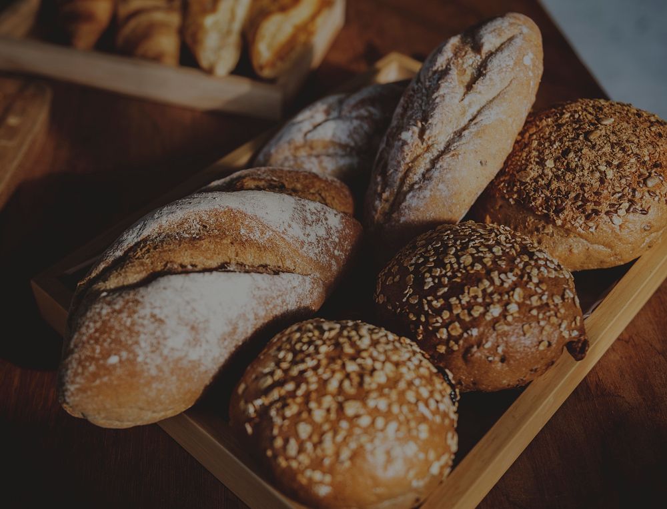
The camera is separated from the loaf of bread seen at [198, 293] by 42.9 cm.
